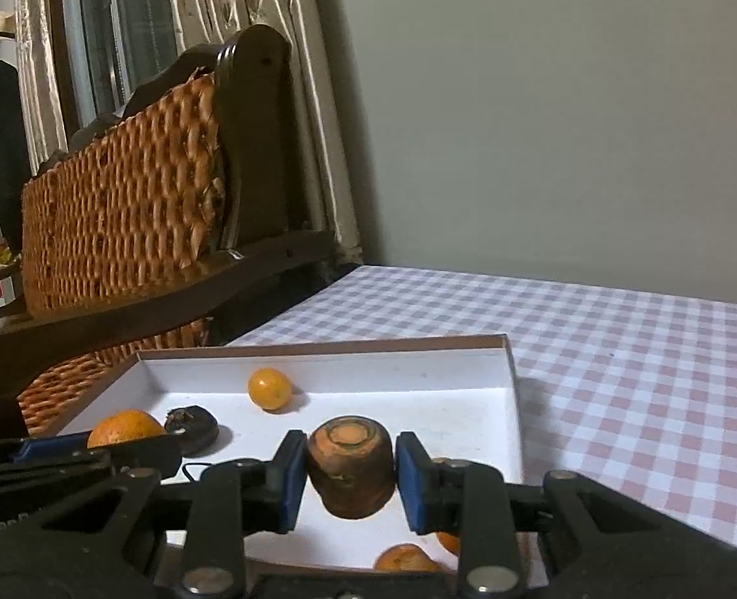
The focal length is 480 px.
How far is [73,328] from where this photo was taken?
0.43 meters

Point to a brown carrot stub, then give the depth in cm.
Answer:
(351,467), 12.8 cm

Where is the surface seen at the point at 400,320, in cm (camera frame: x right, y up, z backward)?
(3.4, -2.2, -51.5)

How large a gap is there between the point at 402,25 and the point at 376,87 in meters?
0.10

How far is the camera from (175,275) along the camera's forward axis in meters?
0.58

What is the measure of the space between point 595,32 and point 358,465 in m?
0.54

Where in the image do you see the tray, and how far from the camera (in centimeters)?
(513, 407), 27.2 centimeters

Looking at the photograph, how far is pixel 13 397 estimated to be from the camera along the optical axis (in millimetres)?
373

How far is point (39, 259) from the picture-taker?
4.529 ft

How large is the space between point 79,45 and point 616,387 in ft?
7.11

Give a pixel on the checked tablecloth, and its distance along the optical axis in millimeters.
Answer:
(688, 407), 285 millimeters

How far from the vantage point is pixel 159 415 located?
15.15 inches

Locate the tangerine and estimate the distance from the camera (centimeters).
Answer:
(126, 428), 18.7 centimeters

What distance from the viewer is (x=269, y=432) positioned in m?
0.34

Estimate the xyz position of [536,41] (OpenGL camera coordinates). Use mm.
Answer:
(202, 311, -496)

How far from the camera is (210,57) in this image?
2.286 feet

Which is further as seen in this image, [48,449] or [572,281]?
[572,281]

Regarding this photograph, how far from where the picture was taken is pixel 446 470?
10.2 cm

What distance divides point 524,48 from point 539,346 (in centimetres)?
36.2

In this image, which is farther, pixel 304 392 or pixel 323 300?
pixel 323 300

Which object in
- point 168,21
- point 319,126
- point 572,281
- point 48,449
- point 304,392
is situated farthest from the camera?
point 168,21
